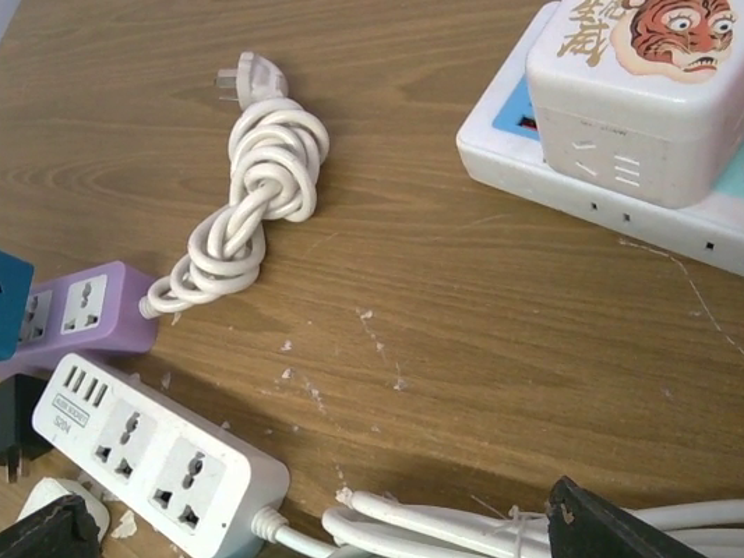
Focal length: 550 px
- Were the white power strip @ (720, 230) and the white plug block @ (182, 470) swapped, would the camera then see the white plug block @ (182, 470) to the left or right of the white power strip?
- right
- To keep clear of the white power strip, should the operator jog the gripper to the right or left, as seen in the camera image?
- left
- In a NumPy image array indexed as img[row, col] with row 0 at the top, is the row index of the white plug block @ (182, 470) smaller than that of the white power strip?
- no
